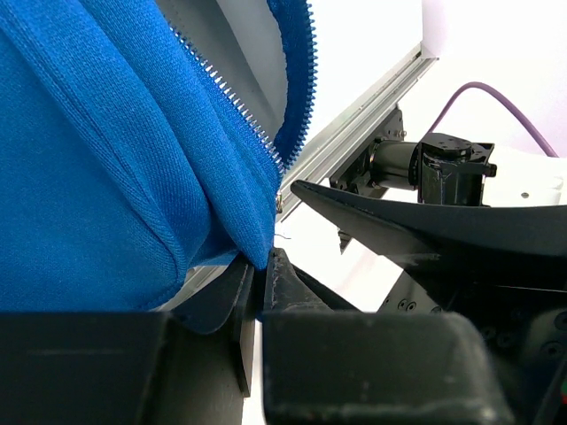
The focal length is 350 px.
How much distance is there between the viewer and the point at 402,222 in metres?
0.14

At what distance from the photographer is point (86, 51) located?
0.09m

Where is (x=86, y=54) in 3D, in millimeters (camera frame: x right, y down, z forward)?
(-48, -41, 88)

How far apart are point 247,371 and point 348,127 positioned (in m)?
0.39

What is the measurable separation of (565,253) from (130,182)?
127mm

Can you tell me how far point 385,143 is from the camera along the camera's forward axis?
453mm

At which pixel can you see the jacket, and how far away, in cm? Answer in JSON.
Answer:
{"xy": [106, 159], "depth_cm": 9.6}

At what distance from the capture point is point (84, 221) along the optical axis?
114mm

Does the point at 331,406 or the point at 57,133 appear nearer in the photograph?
the point at 331,406

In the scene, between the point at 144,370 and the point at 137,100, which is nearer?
the point at 144,370

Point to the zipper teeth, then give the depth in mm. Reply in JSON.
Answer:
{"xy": [226, 93], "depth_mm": 119}

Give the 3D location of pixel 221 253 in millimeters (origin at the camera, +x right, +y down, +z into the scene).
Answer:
(-20, 14, 127)

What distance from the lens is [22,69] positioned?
0.292 ft

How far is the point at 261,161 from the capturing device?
132mm

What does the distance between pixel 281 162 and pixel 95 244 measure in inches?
2.92

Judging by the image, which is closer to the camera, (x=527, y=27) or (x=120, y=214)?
(x=120, y=214)

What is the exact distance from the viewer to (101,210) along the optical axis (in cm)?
11.1

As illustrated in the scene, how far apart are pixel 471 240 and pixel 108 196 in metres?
0.12

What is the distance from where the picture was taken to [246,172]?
12.7 centimetres
